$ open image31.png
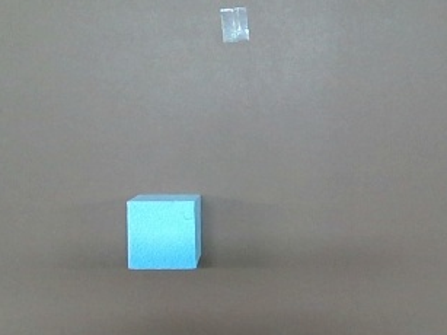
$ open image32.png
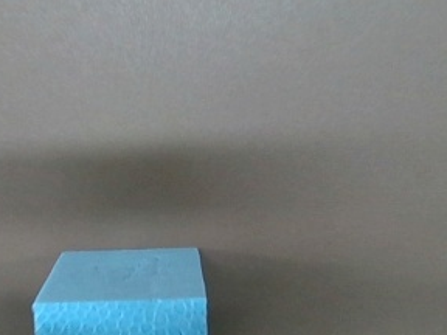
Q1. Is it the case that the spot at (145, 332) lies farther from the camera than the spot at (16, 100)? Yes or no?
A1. No

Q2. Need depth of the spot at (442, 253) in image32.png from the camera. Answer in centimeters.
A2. 27.7 centimeters

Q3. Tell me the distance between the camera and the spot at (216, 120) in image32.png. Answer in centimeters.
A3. 25.5 centimeters

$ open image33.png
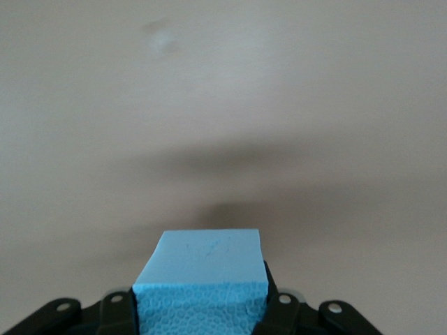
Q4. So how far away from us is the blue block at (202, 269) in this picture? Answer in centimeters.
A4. 12.6 centimeters

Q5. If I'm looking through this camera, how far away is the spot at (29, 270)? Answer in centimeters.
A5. 27.6 centimeters

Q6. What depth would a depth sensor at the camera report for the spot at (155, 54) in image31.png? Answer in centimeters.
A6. 53.3 centimeters

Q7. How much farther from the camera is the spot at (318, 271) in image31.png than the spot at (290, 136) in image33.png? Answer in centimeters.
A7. 30.1 centimeters

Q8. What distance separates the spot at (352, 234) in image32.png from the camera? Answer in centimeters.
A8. 27.1 centimeters

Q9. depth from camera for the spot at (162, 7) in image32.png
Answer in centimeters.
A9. 24.4 centimeters

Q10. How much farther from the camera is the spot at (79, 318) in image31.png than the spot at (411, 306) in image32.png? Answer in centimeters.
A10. 27.5 centimeters

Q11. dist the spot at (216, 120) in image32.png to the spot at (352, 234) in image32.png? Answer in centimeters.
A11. 7.8 centimeters

